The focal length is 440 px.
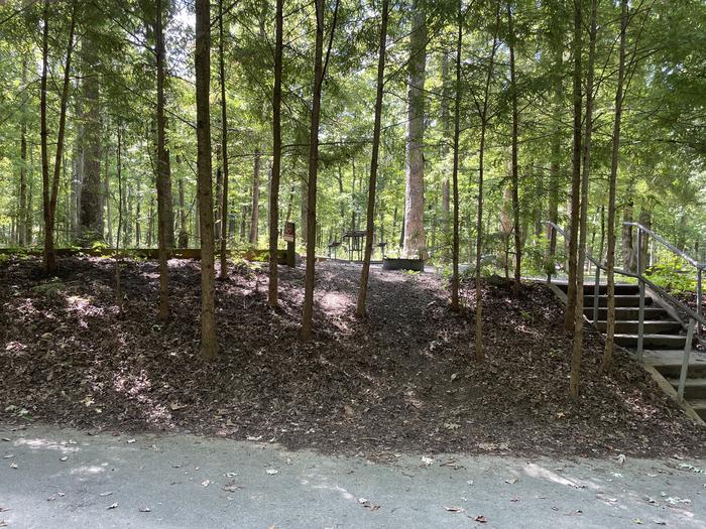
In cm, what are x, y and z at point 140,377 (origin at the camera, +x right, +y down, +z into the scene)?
(-235, 125, 490)

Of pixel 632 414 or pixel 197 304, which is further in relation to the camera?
pixel 197 304

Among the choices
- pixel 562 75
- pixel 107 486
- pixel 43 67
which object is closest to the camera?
pixel 107 486

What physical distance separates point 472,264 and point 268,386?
12.4 ft

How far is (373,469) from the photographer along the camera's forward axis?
3.59 meters

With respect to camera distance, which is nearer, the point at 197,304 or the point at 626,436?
the point at 626,436

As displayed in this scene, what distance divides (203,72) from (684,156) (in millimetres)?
6348

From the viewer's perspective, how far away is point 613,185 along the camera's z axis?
4.71 metres

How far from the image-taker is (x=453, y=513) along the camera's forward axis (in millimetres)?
2947

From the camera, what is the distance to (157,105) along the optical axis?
558cm

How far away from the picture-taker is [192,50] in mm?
6234

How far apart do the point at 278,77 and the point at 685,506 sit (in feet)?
19.3

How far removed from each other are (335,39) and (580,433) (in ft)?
19.0

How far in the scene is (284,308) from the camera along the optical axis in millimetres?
6582

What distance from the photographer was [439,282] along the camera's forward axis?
26.7ft

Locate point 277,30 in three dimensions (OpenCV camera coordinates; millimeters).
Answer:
(-948, -2952, 5586)

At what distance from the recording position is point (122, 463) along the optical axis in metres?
3.47

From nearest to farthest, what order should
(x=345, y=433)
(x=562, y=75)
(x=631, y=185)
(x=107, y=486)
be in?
(x=107, y=486), (x=345, y=433), (x=562, y=75), (x=631, y=185)

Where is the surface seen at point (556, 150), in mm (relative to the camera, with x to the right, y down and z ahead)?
(2915, -1635, 6352)

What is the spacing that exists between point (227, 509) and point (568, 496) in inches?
95.3

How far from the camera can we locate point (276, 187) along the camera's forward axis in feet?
20.1

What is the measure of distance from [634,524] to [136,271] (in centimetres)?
731

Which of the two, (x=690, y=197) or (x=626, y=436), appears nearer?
(x=626, y=436)
